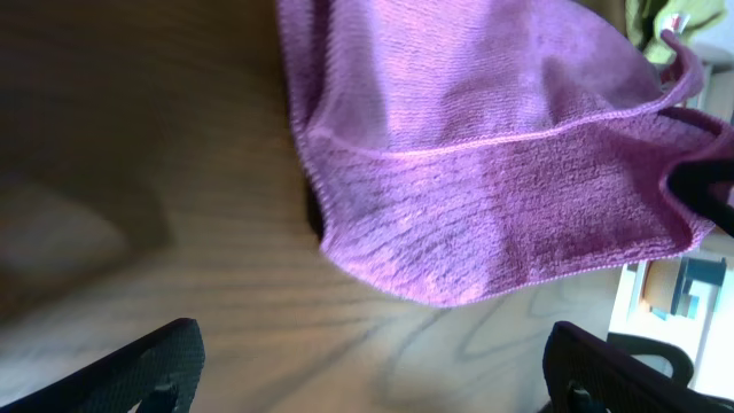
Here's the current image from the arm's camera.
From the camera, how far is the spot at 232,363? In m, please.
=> 0.142 meters
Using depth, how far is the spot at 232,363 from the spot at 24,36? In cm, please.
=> 11.8 centimeters
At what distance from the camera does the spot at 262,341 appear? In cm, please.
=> 15.1 centimeters
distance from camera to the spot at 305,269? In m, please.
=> 0.160 meters
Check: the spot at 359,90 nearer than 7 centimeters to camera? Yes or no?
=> no
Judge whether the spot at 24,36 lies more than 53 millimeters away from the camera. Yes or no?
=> yes
